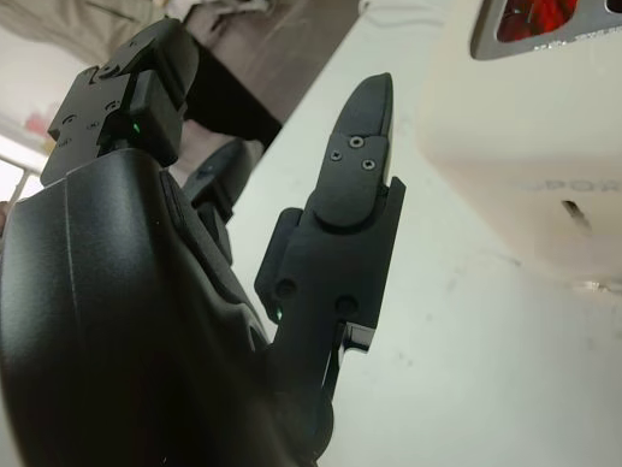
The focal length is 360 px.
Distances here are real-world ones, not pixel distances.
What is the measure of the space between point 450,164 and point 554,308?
0.542 ft

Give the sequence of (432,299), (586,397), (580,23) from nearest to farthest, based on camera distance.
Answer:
1. (580,23)
2. (586,397)
3. (432,299)

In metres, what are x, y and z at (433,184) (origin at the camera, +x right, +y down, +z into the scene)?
(0.115, -0.046, 0.352)

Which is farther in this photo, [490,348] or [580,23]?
[490,348]

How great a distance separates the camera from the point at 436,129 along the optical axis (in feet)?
0.54

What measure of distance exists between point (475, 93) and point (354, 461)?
283 mm

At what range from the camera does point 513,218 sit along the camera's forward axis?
0.18 metres

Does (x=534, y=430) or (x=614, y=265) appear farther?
(x=534, y=430)

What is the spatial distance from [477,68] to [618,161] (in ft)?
0.22

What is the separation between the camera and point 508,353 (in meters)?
0.26

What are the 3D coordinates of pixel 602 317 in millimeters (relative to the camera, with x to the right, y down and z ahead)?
(182, 53, 240)

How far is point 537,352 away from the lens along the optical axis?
253 mm

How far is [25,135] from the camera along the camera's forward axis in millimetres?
3210

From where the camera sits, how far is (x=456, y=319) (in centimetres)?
29.1

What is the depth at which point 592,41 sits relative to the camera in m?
0.14

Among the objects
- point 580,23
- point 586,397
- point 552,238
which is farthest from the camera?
point 586,397

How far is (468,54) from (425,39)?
318mm

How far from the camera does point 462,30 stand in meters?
0.18

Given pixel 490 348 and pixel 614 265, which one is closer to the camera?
pixel 614 265

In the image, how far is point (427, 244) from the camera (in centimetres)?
33.1

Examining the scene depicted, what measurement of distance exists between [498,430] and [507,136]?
20.4 centimetres

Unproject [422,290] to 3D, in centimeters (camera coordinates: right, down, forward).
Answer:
(9.5, 4.9, 31.6)

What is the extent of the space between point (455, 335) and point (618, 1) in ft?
0.72
